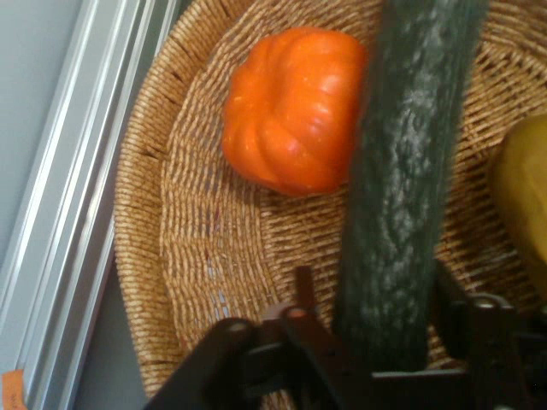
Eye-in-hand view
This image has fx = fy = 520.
So how far away from us is the orange pumpkin @ <295, 106> in this picture? -> Close to 8.2 inches.
Which one is farther, camera-wise: the spot at <8, 332> or the spot at <267, 267>? -> My answer is the spot at <8, 332>.
Say the depth of the spot at <152, 385>. -> That's 8.0 inches.
